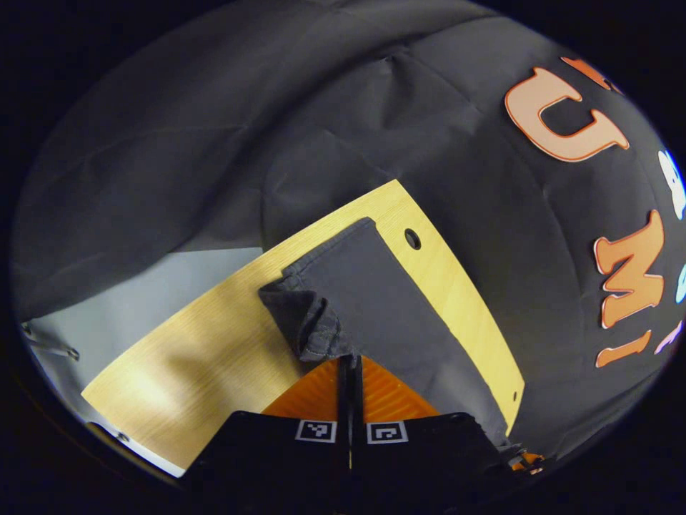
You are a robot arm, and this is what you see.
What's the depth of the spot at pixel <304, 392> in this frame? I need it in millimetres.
about 89 mm

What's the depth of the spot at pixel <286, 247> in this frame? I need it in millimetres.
about 316 mm

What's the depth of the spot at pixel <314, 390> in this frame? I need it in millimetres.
about 90 mm

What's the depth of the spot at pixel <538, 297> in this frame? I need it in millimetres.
about 435 mm

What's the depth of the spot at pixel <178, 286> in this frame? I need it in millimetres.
about 740 mm

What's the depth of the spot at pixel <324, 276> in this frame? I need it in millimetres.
about 323 mm

